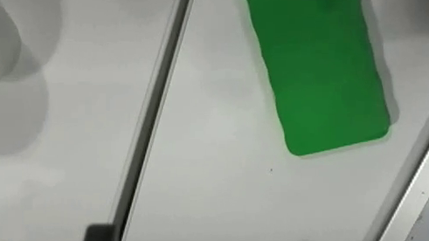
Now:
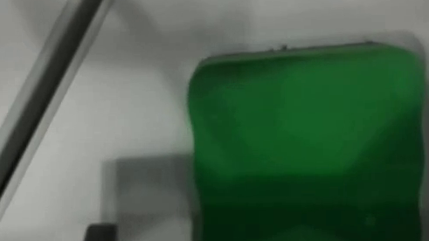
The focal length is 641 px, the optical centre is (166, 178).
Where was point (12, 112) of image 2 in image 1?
[171, 20]
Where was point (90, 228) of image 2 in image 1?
on the gripper
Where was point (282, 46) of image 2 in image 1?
out of view
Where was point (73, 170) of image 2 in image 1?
[204, 42]
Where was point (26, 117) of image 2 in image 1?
[178, 21]
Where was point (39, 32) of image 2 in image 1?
out of view
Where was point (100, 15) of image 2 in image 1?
out of view
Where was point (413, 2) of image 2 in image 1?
out of view
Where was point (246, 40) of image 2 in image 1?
out of view
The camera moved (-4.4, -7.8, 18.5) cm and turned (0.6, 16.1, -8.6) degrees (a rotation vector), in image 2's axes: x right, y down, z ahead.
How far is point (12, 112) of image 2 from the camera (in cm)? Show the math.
Match in image 1: (171, 20)
Lens distortion: small
Without the rotation = (171, 20) rotated by (-0.6, -16.1, 8.6) degrees = (12, 11)
Shift in y = 11 - 112 = -101 px
Pixels from centre = 11 - 178 = -167 px
Depth = (focal length × move down - pixels from centre × move ahead) / shift = (641 × (-7.8) - (-167) × 18.5) / (-101) = (-4999.8 - (-3089.5)) / (-101) = -1910.3 / (-101) = 18.9 cm
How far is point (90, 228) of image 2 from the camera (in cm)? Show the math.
Match in image 1: it moves with the camera, so can't triangulate
Estimated depth ≈ 15.0 cm
